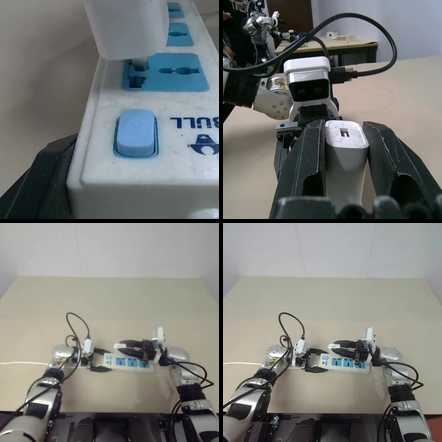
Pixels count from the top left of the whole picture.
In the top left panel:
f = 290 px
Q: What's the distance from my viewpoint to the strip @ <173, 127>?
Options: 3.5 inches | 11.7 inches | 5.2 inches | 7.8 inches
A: 3.5 inches
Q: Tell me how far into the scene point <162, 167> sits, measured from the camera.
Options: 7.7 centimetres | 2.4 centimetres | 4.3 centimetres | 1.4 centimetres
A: 7.7 centimetres
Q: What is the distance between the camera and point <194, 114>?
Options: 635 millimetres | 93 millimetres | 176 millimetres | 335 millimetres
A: 93 millimetres
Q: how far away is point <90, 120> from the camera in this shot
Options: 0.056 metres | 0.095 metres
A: 0.095 metres
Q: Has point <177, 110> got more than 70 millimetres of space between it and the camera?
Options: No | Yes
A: Yes
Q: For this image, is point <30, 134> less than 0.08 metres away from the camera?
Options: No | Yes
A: No
